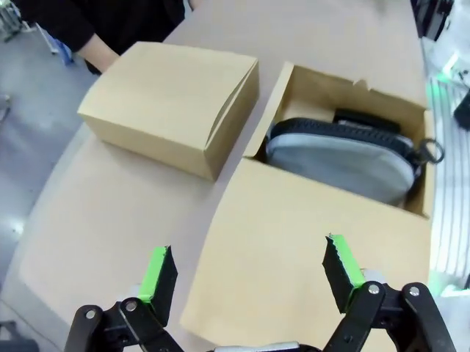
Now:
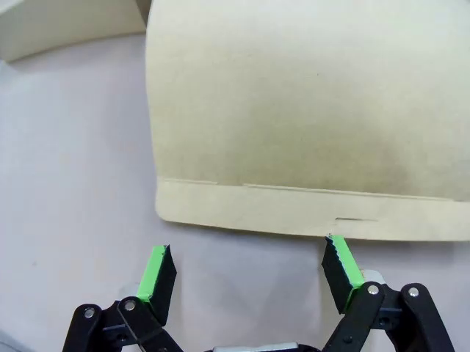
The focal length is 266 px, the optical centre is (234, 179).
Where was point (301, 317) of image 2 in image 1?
out of view
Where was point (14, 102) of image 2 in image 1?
[112, 184]
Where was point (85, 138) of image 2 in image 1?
[165, 244]
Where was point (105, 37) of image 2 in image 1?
[187, 169]
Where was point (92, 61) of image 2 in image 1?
[176, 184]
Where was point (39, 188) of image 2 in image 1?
[129, 261]
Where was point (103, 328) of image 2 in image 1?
on the gripper
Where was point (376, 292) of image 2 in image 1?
on the gripper
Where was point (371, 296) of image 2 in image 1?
on the gripper
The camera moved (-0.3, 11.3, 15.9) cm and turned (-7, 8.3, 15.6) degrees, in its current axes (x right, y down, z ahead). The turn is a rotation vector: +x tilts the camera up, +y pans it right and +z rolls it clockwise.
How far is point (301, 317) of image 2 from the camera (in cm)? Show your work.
In image 1: out of view, so can't triangulate
Depth by eye ≈ 14.8 cm
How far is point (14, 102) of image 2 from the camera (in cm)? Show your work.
In image 1: (112, 184)
Lens distortion: too large to triangulate
Depth by eye ≈ 22.3 cm
